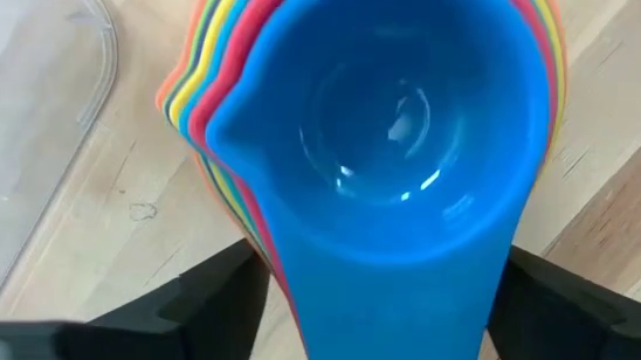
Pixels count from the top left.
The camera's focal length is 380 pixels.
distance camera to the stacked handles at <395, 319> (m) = 0.078
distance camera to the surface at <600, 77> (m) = 0.134
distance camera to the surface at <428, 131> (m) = 0.089
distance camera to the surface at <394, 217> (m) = 0.082
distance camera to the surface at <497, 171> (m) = 0.071
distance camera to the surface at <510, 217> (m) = 0.070
